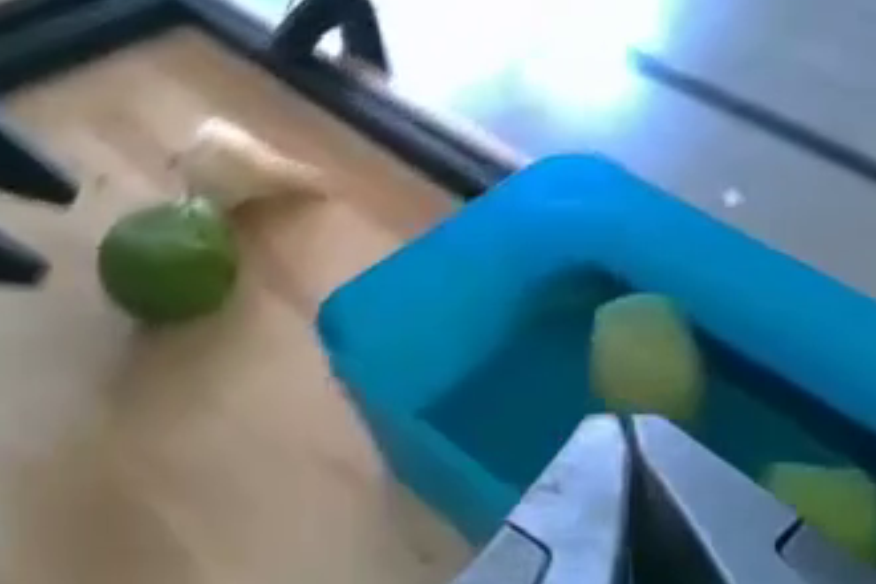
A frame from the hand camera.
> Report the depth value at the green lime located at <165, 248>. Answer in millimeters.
Around 333 mm.
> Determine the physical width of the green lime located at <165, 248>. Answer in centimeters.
Maybe 5.1 cm.
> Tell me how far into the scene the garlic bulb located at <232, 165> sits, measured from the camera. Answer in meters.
0.381 m, roughly.
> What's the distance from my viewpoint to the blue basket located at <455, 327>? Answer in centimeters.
31.4 cm.
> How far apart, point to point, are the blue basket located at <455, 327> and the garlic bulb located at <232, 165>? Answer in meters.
My estimate is 0.144 m.
